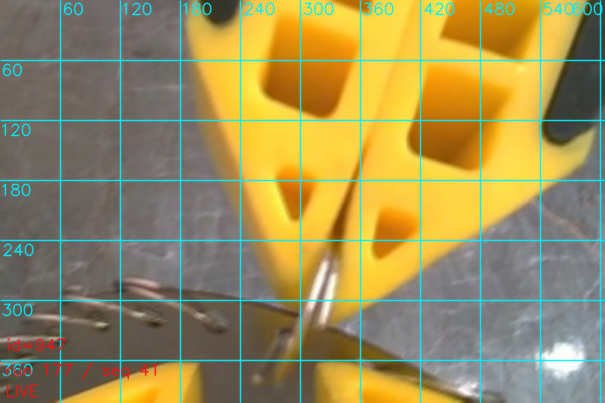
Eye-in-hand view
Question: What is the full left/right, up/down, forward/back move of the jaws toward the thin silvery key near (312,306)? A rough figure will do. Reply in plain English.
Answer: Reaching the thin silvery key near (312,306) means the fingers travel 1 centimeter to the right, 2 centimeters up and 1 centimeter back.

